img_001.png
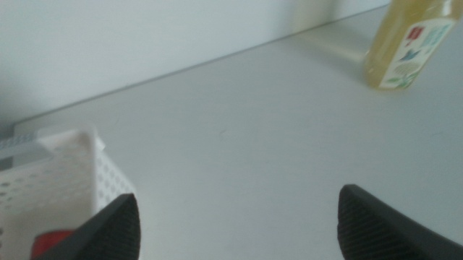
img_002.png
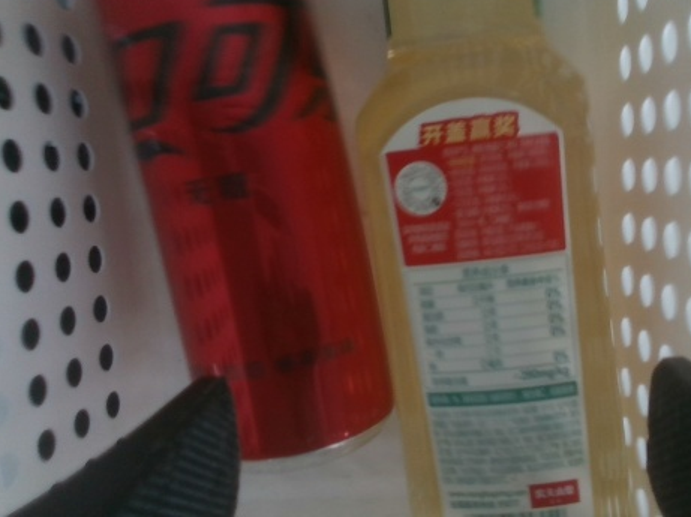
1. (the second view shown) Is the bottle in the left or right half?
right
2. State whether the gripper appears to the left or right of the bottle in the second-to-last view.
left
